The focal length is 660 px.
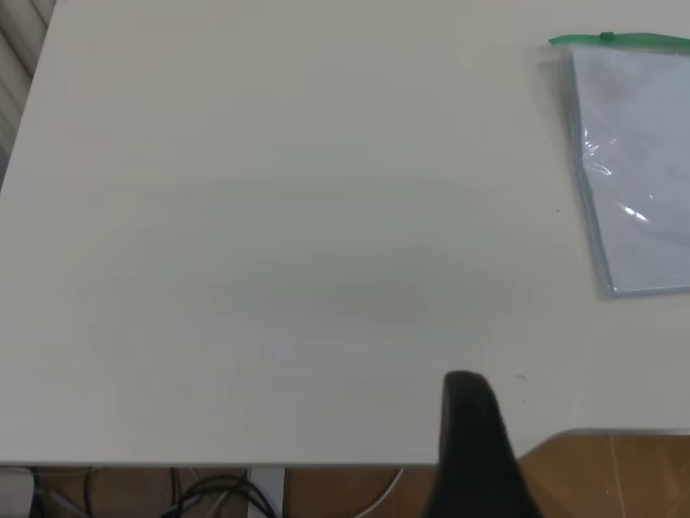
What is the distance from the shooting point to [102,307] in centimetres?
50.4

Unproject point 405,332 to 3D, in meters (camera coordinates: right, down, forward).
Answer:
(0.040, 0.049, 0.488)

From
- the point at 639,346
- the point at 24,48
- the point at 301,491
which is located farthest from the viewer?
the point at 301,491

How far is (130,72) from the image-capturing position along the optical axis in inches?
23.66

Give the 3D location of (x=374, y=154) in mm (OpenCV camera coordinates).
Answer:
(19, -95, 556)

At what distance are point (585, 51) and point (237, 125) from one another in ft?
1.00

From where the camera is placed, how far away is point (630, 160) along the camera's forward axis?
543 mm

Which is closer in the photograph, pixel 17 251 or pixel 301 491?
pixel 17 251

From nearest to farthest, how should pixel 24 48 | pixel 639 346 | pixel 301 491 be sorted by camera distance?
pixel 639 346, pixel 24 48, pixel 301 491

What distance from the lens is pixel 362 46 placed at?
606mm

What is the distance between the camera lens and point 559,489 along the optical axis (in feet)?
4.68

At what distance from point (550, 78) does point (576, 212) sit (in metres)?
0.14

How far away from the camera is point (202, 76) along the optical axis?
0.60 metres

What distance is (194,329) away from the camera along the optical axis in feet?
1.62

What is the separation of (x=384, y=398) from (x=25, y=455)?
250 mm

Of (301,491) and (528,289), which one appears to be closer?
(528,289)

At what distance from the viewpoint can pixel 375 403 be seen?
0.47 metres

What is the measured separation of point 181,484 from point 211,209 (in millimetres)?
994

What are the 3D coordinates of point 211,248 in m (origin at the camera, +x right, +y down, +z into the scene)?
(-0.111, -0.014, 0.522)

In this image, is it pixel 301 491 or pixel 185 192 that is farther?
pixel 301 491

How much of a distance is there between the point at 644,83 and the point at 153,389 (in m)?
0.47

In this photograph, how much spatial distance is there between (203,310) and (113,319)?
6.7 centimetres

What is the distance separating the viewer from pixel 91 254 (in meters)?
0.52
